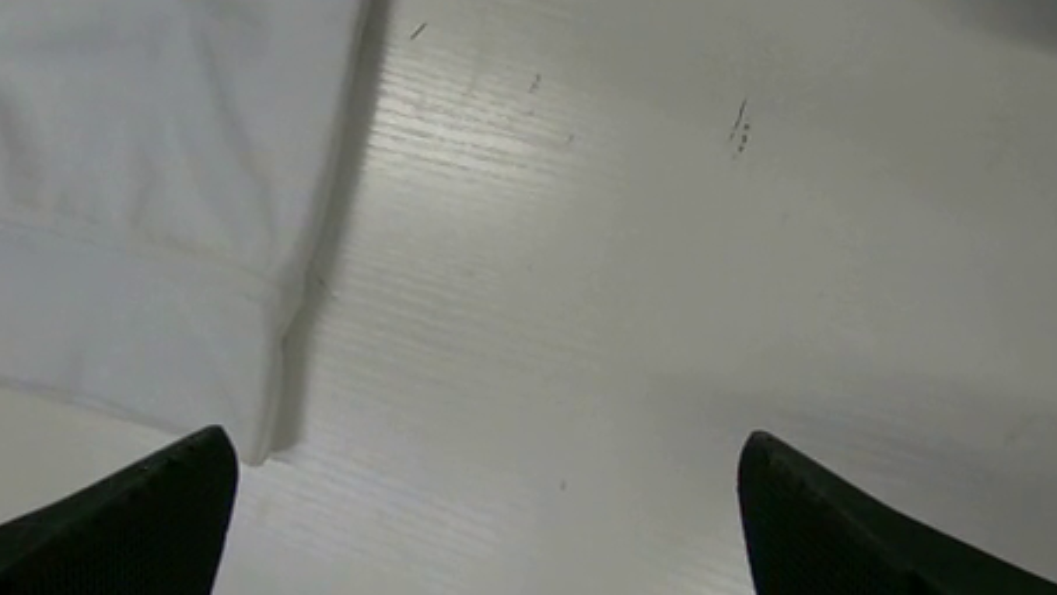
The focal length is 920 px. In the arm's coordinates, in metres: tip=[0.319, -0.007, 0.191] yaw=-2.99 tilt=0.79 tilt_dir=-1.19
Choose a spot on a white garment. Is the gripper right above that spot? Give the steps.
White garment: pixel (57, 5)
Going straight down, the gripper lands at: (619, 333)
Error right in the image ≈ -0.219 m
Error up in the image ≈ 0.122 m
Image right, in the arm's axes = (cos(yaw), sin(yaw)) = (cos(-2.99), sin(-2.99)) = (-0.989, -0.151)
Image up, in the arm's axes = (-sin(yaw), cos(yaw)) = (0.151, -0.989)
Move = error right × image right + error up × image up = -0.219 × (-0.989, -0.151) + 0.122 × (0.151, -0.989) = (0.235, -0.088) m
New position = tip + move = (0.319, -0.007) + (0.235, -0.088) = (0.554, -0.095) m
Length of the move = √(0.235² + (-0.088)²) = 0.251 m
Lined up (within 0.02 m)? 0.251 ≥ 0.02, so no
